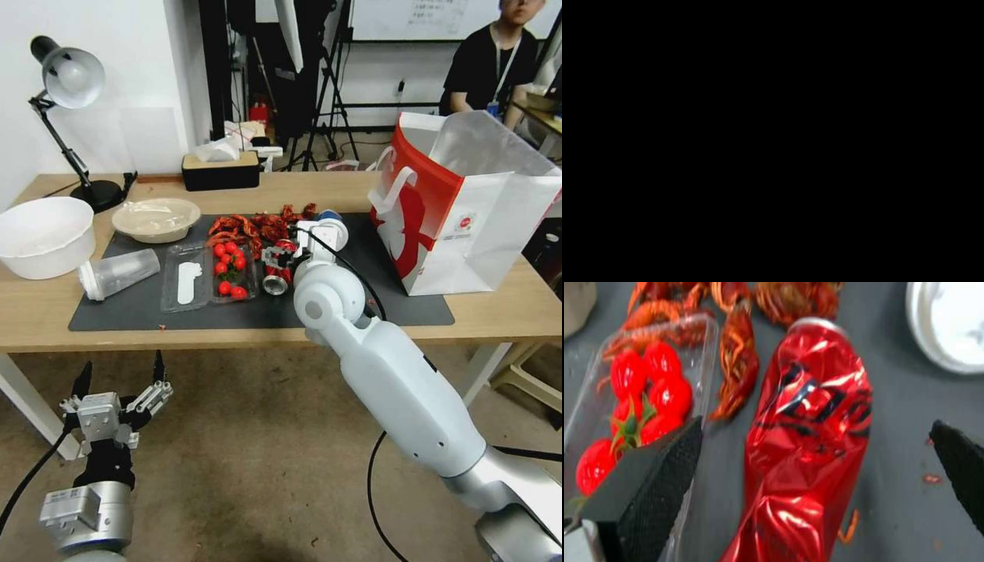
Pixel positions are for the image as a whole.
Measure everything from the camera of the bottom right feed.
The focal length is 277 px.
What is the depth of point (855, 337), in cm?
23.2
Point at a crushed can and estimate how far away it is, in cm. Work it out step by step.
Position in the image: (803, 458)
Edge pixels: (744, 455), (853, 488)
Size in pixels = sqrt((853 - 744)^2 + (488 - 455)^2) = 114 px
True size: about 6.1 cm
Distance = focal length * true size / size in pixels = 277 * 6.1 / 114 = 14.8 cm
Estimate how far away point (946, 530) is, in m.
0.156
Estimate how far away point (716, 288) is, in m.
0.244
